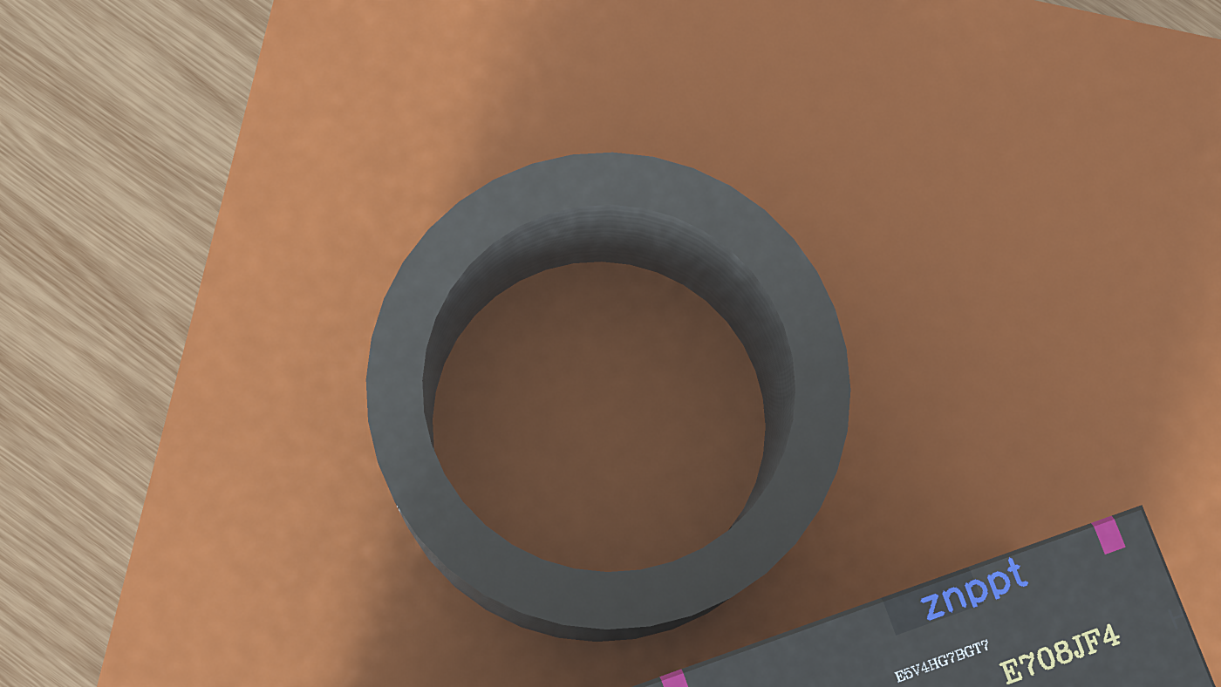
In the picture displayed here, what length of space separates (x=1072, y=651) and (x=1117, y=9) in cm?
67.0

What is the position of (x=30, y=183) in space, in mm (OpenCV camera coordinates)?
(-276, -76, 904)

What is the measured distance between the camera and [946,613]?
13.46 inches

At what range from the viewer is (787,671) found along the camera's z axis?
1.110 ft

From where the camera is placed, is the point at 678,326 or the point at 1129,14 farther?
the point at 1129,14

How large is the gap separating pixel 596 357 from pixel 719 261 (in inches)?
1.79

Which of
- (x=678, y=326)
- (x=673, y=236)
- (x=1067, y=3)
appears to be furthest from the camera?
(x=1067, y=3)

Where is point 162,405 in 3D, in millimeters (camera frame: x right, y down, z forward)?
(-209, 29, 886)

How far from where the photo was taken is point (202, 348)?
432mm

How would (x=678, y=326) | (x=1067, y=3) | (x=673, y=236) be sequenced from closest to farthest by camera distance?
(x=673, y=236), (x=678, y=326), (x=1067, y=3)

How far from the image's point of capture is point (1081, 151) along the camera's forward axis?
0.452m

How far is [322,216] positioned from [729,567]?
13.2 cm

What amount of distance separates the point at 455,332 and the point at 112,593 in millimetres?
493

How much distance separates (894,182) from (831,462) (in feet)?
0.300

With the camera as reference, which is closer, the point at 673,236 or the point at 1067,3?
the point at 673,236

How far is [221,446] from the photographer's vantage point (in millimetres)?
428

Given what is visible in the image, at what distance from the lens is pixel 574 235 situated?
416 mm

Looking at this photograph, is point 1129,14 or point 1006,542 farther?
point 1129,14

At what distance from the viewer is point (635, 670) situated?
0.422m

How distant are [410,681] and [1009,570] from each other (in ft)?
0.468

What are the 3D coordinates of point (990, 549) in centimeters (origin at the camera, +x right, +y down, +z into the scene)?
(8.6, 4.7, 43.2)

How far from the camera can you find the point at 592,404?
43.4 centimetres

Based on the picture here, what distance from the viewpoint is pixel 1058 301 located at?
444 mm
